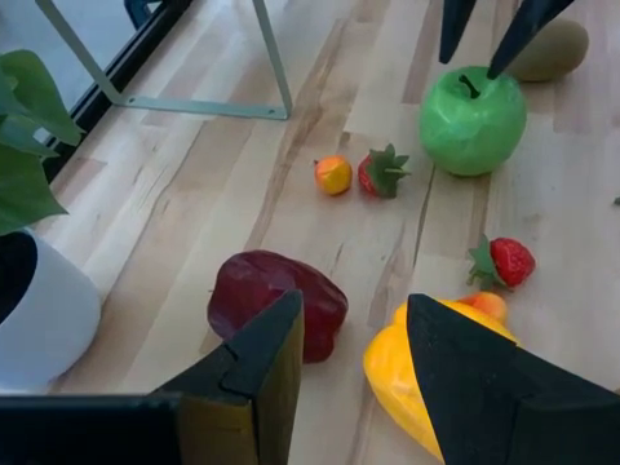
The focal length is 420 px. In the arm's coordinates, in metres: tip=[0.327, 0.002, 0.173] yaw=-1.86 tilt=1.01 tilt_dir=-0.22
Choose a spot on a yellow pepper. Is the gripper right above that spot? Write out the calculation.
Yellow pepper: at (397, 371)
Where the gripper would land: (370, 443)
Offset right in the image: about 0.015 m
Offset up in the image: about 0.019 m
Image right, in the arm's axes = (cos(yaw), sin(yaw)) = (cos(-1.86), sin(-1.86)) = (-0.285, -0.958)
Image up, in the arm's axes = (-sin(yaw), cos(yaw)) = (0.958, -0.285)
Move = offset right * image right + offset up * image up = 0.015 * (-0.285, -0.958) + 0.019 * (0.958, -0.285) = (0.014, -0.020) m
Goal = tip + move = (0.327, 0.002) + (0.014, -0.020) = (0.341, -0.018) m
Length of the move = sqrt(0.014^2 + (-0.020)^2) = 0.024 m
Lined up (within 0.02 m)? 0.024 >= 0.02, so no
